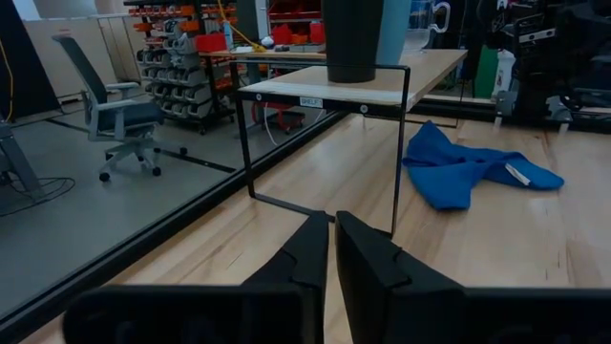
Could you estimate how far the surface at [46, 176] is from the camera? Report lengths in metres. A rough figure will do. 2.56
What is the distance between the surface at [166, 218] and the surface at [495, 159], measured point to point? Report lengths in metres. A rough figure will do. 0.46
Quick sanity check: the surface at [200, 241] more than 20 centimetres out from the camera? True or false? true
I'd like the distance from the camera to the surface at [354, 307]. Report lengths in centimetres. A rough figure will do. 9
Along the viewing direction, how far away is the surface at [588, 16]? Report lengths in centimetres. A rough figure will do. 39
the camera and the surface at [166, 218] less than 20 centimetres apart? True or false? false
